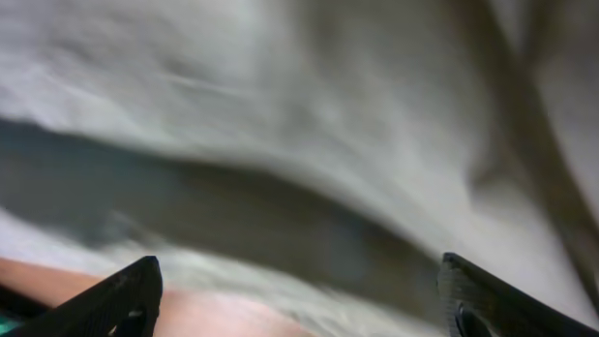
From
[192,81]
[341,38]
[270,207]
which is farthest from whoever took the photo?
[270,207]

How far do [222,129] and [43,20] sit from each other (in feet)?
0.344

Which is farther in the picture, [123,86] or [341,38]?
[123,86]

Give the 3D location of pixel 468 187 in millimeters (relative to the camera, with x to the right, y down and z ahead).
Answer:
(82, 9, 151)

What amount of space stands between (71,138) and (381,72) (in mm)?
185

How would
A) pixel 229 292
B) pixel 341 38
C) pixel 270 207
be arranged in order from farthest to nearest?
pixel 229 292, pixel 270 207, pixel 341 38

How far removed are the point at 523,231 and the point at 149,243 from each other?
0.746 ft

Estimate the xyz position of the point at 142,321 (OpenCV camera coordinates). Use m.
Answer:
(-0.043, 0.042, 0.085)

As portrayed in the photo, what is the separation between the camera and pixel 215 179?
0.181m

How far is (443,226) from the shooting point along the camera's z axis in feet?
0.539

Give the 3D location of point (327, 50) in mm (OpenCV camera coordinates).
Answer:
(12, -51, 135)

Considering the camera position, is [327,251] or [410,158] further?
[327,251]

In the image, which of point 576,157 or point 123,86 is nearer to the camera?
point 576,157

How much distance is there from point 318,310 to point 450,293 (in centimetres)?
14.3

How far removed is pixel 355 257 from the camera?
18.7 cm

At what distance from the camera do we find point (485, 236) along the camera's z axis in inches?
6.39

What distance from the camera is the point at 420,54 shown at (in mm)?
128

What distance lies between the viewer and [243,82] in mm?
150

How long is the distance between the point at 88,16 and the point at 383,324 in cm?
24.6

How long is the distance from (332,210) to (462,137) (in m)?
0.074

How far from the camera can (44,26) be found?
6.18 inches

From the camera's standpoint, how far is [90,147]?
0.621 feet

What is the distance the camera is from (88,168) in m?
0.198
